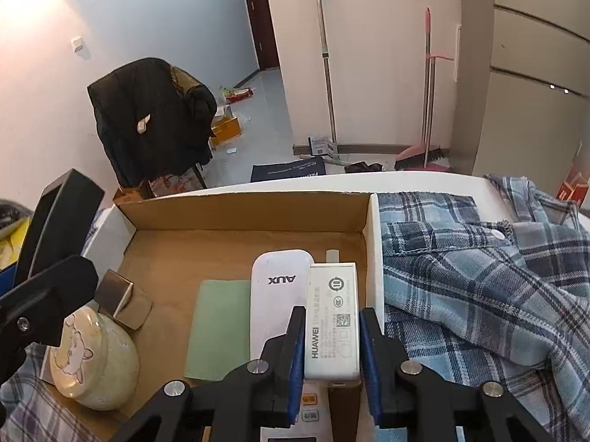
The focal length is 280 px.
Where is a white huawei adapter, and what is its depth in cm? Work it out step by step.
Location: (333, 317)
Edge pixels: (306, 323), (357, 322)
Apparent size = √((357 - 306)² + (323 - 322)²) = 51 px
True size ≈ 1.9 cm
Depth = focal length × true size / apparent size = 280 × 1.9 / 51 = 10.4 cm
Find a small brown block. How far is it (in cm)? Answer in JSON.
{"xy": [116, 295], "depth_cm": 15.4}
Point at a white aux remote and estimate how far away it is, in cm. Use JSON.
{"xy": [282, 304], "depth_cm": 15.3}
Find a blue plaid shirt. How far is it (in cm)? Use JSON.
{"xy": [510, 304], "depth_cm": 13.3}
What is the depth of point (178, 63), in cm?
187.6
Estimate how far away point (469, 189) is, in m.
0.25
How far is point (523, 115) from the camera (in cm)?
79.3
